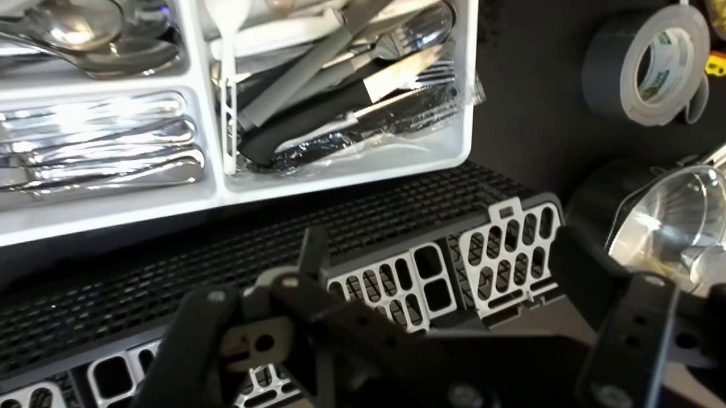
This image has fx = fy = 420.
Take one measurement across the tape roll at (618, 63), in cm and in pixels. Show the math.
Actual span ≈ 13.0 cm
Edge pixels: (584, 58), (704, 68)
Span in pixels = √((704 - 584)² + (68 - 58)²) = 120 px
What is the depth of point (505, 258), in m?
0.315
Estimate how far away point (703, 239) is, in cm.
49.9
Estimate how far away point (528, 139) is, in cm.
45.6
